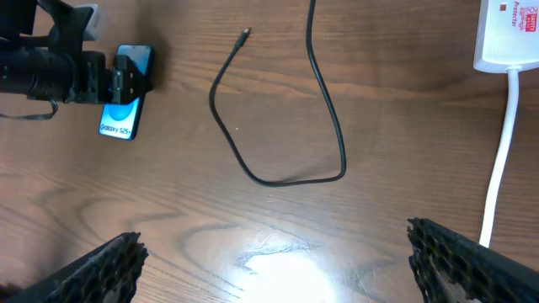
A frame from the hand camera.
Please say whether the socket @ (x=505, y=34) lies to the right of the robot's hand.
yes
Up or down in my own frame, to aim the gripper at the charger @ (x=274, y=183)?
down
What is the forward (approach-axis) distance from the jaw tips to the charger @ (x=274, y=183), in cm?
23.1cm
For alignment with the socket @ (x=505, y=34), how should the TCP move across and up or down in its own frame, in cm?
23.7cm to the right / 6.4cm up
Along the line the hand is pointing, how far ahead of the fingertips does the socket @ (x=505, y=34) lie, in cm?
22.5cm
